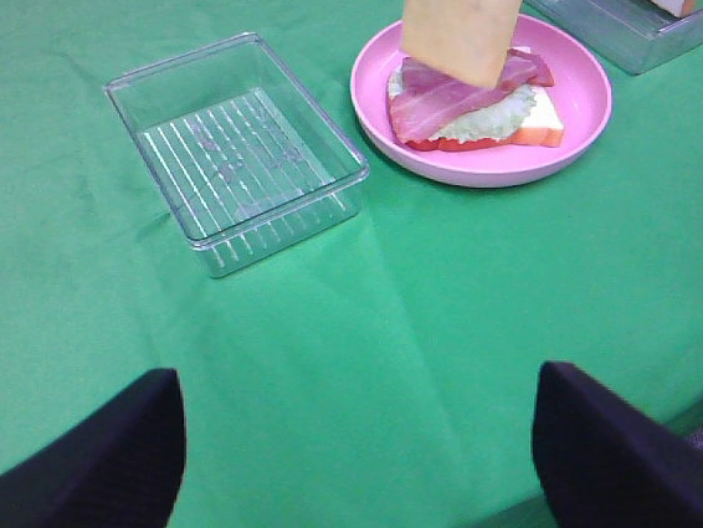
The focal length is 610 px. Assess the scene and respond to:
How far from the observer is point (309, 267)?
432mm

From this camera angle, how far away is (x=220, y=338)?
401 mm

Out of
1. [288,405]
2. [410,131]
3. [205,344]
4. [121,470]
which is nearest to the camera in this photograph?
[121,470]

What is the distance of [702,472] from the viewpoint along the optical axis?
8.0cm

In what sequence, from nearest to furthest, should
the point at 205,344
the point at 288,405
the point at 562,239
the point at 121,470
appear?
1. the point at 121,470
2. the point at 288,405
3. the point at 205,344
4. the point at 562,239

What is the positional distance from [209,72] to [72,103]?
130 mm

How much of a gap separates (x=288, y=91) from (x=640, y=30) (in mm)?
307

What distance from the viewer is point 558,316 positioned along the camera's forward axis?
1.328ft

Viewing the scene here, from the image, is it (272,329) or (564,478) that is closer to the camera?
(564,478)

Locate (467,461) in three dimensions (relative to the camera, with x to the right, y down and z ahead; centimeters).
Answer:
(6.6, 11.2, 35.1)

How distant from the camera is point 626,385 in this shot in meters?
0.376

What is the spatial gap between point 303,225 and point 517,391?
18.0cm

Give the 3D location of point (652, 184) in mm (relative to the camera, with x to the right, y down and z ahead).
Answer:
(231, -61, 471)

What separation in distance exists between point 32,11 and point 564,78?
52.9cm

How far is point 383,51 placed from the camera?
540 millimetres

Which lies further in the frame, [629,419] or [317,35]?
[317,35]

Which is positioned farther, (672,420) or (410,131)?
(410,131)

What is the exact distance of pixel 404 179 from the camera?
1.572 ft

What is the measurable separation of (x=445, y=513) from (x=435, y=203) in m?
0.222

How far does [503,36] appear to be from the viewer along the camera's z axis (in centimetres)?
40.3

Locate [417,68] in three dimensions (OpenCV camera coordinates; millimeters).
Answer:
(56, -163, 510)

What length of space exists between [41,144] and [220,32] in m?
0.202

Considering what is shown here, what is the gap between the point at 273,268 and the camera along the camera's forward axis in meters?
0.432
